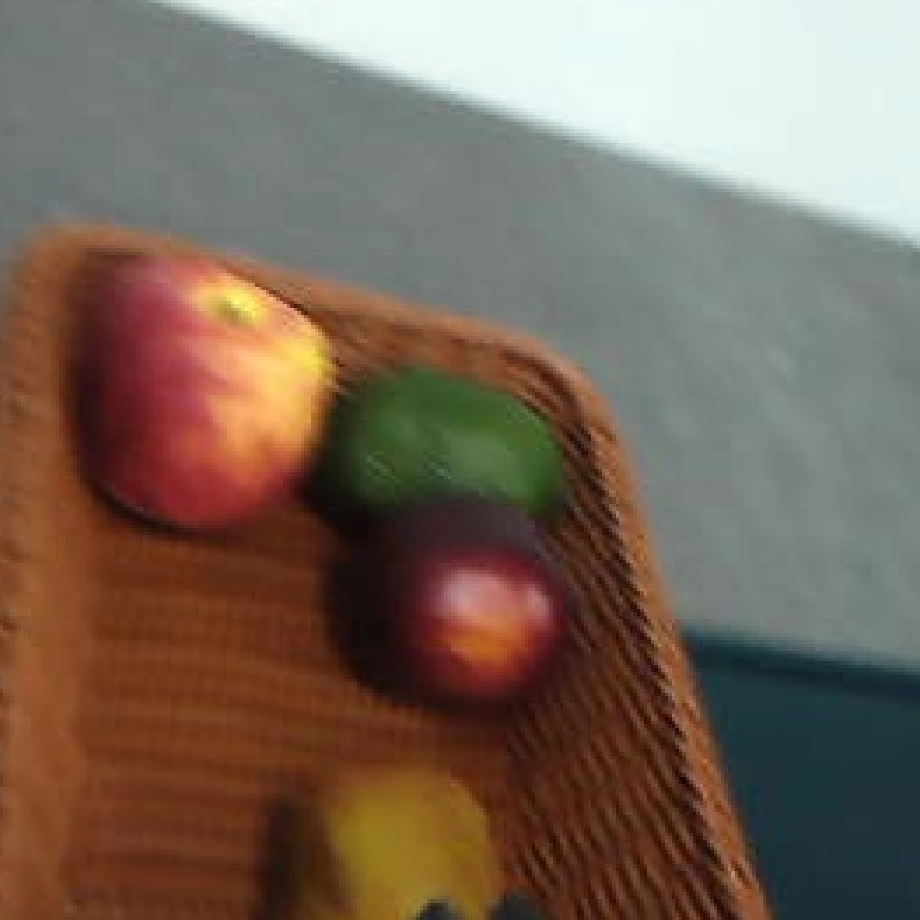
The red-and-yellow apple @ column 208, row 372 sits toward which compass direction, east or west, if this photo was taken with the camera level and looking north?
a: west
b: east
a: west
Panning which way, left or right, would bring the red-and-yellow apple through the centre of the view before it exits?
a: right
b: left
b: left
